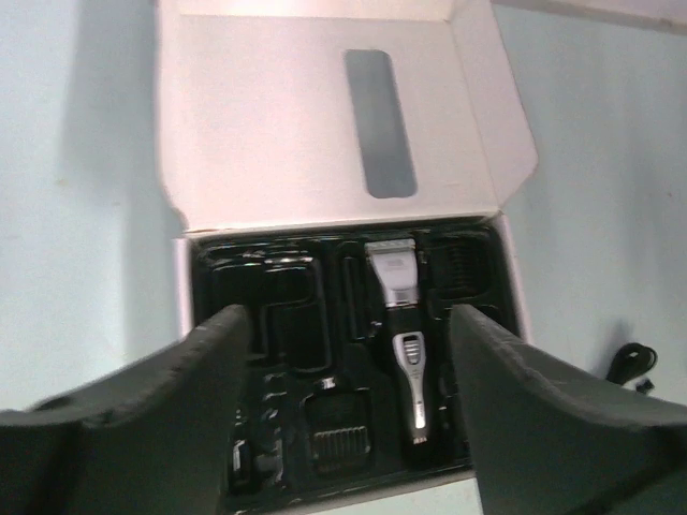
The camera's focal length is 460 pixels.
- The silver-and-black clipper doesn't move. Which way, right or left, does the box lid need to travel in the image to reach it?
= right
- To land on the box lid, should the silver-and-black clipper move up or down on screen?
= up
